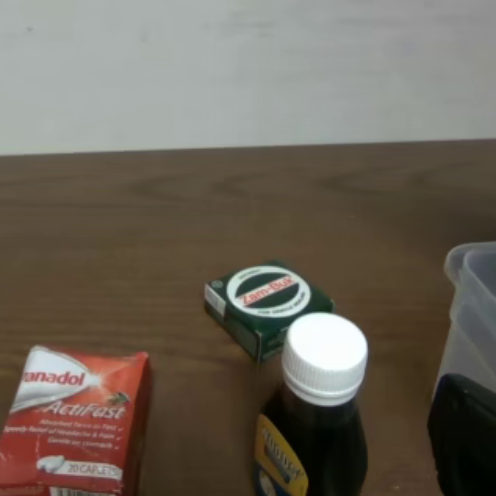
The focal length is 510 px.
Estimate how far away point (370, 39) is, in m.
0.556
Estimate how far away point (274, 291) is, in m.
0.346
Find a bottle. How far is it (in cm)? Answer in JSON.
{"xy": [310, 452], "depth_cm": 19.8}
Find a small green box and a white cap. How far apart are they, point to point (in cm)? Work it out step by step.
Small green box: pixel (258, 299), depth ≈ 34.1 cm
White cap: pixel (324, 355), depth ≈ 18.1 cm
Gap across the image ≈ 0.4 cm
Depth gap = 34.1 − 18.1 = 16.0 cm
Total distance = √(gap across the image² + depth gap²) = √(0.4² + 16.0²) = 16.0 cm
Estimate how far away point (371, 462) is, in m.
0.265
